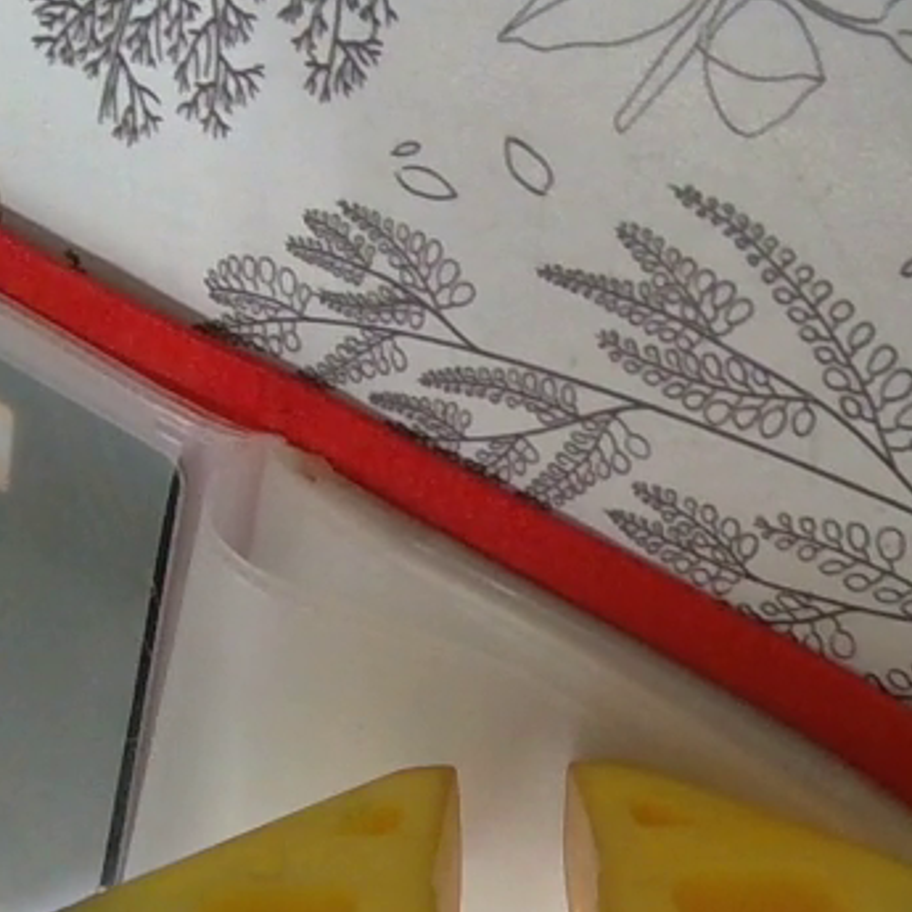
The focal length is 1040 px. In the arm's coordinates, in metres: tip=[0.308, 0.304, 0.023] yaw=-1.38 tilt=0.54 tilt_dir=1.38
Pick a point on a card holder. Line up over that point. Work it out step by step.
Card holder: at (519, 537)
Going straight down, the gripper lands at: (542, 781)
Error right in the picture: about -0.004 m
Error up in the picture: about 0.023 m
Picture right, in the arm's axes = (cos(yaw), sin(yaw)) = (cos(-1.38), sin(-1.38)) = (0.190, -0.982)
Picture up, in the arm's axes = (-sin(yaw), cos(yaw)) = (0.982, 0.190)
Move = error right * picture right + error up * picture up = -0.004 * (0.190, -0.982) + 0.023 * (0.982, 0.190) = (0.022, 0.008) m
New position = tip + move = (0.308, 0.304) + (0.022, 0.008) = (0.330, 0.312) m
Length of the move = sqrt(0.022^2 + 0.008^2) = 0.023 m
Already lined up (within 0.02 m)? 0.023 >= 0.02, so no
